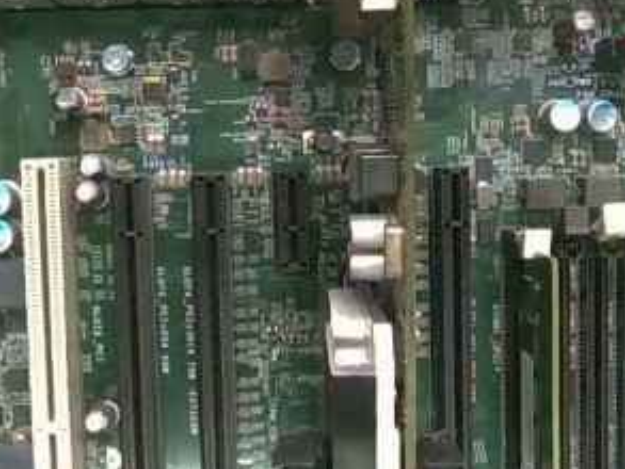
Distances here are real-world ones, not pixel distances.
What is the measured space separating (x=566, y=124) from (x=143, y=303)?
118mm

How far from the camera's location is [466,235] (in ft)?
0.709

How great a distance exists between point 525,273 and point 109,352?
108mm

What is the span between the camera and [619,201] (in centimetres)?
22.1

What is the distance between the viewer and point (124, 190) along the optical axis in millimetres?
212

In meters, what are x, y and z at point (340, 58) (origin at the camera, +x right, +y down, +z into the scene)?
(0.007, -0.045, 0.215)

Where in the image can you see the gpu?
[365, 391]

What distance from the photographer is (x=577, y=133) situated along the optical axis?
221 millimetres

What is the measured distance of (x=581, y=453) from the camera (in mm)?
226

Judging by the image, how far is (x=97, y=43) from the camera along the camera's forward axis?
0.213 metres

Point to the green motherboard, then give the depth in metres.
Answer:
(239, 124), 0.216 metres

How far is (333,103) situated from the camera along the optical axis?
0.712ft

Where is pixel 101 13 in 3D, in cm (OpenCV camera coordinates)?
(-5.4, -5.7, 21.2)

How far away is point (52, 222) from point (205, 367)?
0.177 ft

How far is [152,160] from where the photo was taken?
8.50 inches

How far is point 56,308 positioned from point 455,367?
0.337 ft
